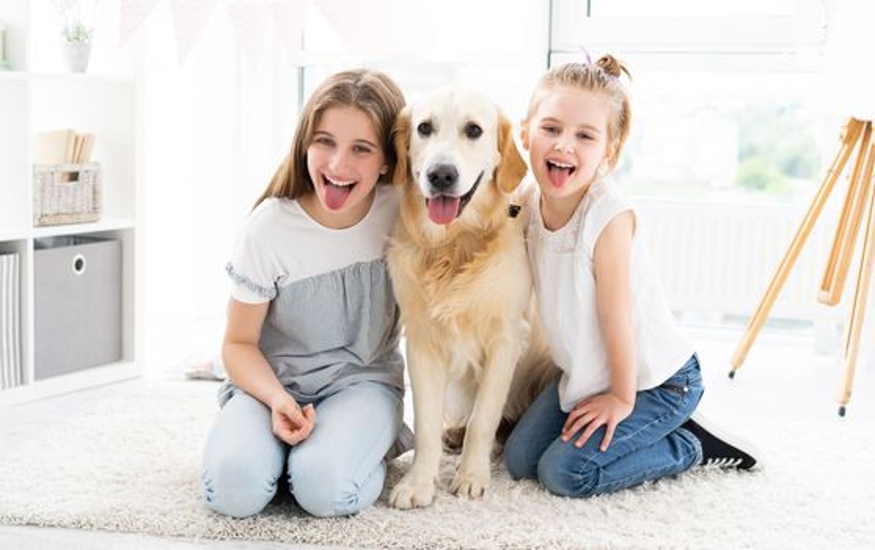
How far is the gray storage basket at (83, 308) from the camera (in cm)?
278.7
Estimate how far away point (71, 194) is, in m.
2.75
